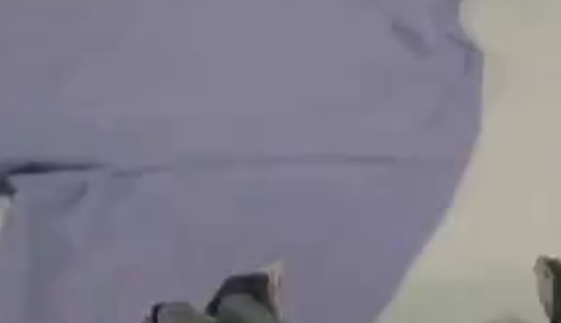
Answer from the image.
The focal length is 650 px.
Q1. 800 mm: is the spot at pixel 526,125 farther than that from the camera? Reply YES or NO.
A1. NO

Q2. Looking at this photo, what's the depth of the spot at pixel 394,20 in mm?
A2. around 463 mm

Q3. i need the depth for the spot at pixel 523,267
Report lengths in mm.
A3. around 255 mm

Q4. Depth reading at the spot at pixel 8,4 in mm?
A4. around 580 mm

